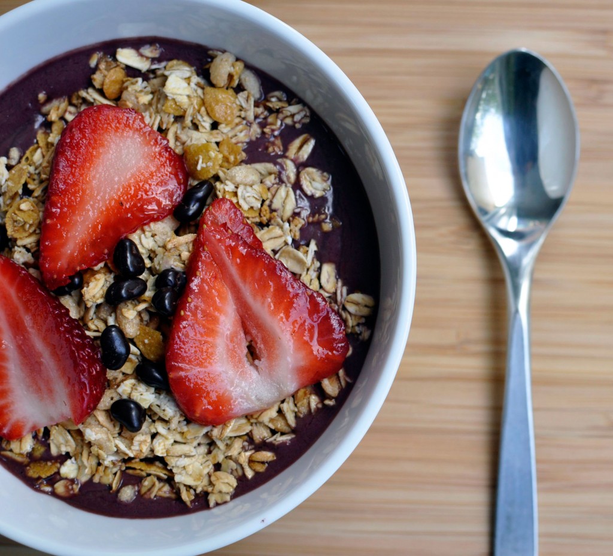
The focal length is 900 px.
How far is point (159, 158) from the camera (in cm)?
19.6
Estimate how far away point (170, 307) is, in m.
0.188
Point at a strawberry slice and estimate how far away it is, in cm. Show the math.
Position in the image: (245, 328)
Edges: (227, 201), (258, 409)
Size in the image = √((258 - 227)² + (409 - 201)²) = 210 px
True size ≈ 4.5 cm
Distance from the camera = focal length × true size / size in the image = 900 × 4.5 / 210 = 19.3 cm
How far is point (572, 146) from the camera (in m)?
0.218
